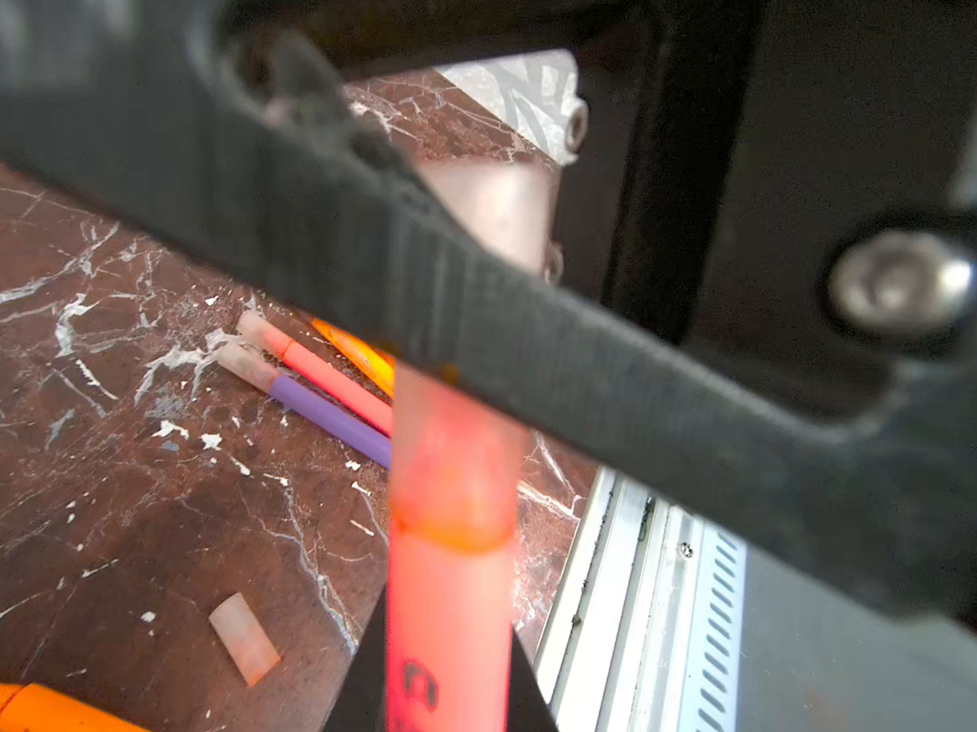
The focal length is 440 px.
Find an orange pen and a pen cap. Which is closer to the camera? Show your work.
Orange pen: at (39, 718), depth ≈ 16.8 cm
Pen cap: at (236, 359), depth ≈ 27.5 cm
Compare the depths: 16.8 < 27.5
Closer: orange pen
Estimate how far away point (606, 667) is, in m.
0.27
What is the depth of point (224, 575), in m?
0.22
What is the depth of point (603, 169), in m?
0.06
